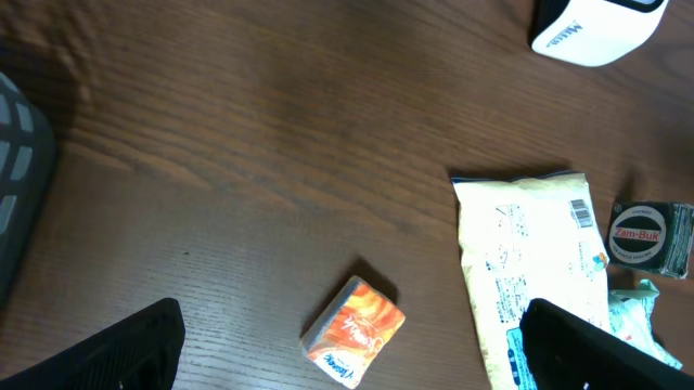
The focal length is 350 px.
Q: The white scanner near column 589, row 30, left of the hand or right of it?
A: right
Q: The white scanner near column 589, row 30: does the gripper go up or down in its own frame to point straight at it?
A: up
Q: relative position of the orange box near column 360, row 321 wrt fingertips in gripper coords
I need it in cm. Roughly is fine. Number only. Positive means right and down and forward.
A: 1, 14, 13
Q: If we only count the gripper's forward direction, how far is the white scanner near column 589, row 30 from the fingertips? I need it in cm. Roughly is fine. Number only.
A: 26
